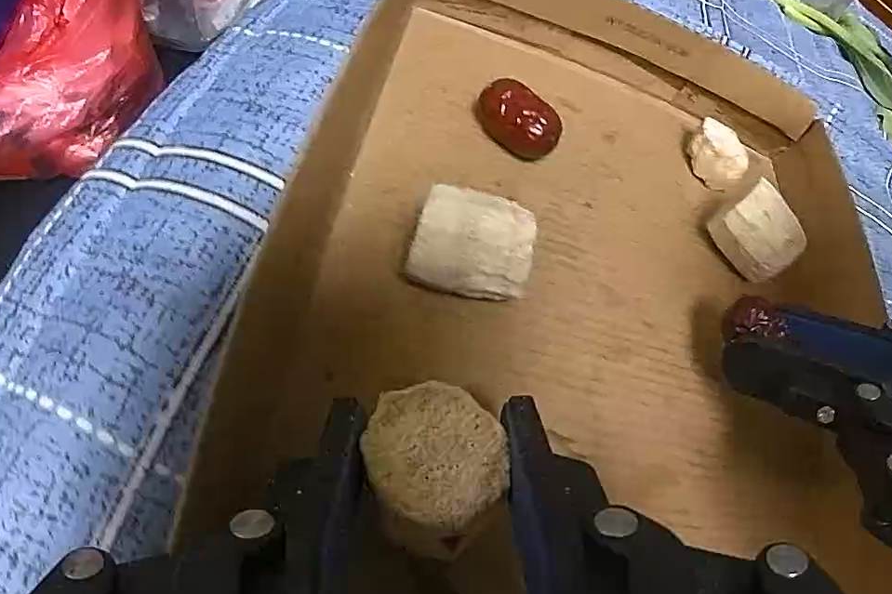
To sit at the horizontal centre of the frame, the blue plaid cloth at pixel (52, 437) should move right.
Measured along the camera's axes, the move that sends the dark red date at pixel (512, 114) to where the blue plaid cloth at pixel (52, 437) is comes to 11.2 centimetres left, 8.8 centimetres down and 7.7 centimetres back.
